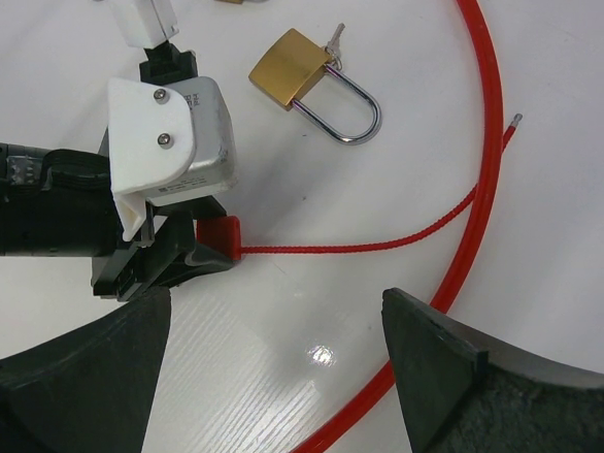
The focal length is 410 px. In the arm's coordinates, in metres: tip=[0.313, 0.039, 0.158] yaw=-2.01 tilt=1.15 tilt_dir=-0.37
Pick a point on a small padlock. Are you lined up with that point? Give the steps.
Small padlock: pixel (296, 63)
Spot straight below the gripper: (311, 330)
Offset right in the image ≈ -0.006 m
Offset up in the image ≈ 0.215 m
Image right, in the arm's axes = (cos(yaw), sin(yaw)) = (cos(-2.01), sin(-2.01)) = (-0.425, -0.905)
Image up, in the arm's axes = (-sin(yaw), cos(yaw)) = (0.905, -0.425)
Move = offset right × image right + offset up × image up = -0.006 × (-0.425, -0.905) + 0.215 × (0.905, -0.425) = (0.197, -0.086) m
New position = tip + move = (0.313, 0.039) + (0.197, -0.086) = (0.510, -0.047) m
Distance to move = √(0.197² + (-0.086)²) = 0.215 m
Lined up (within 0.02 m)? 0.215 ≥ 0.02, so no
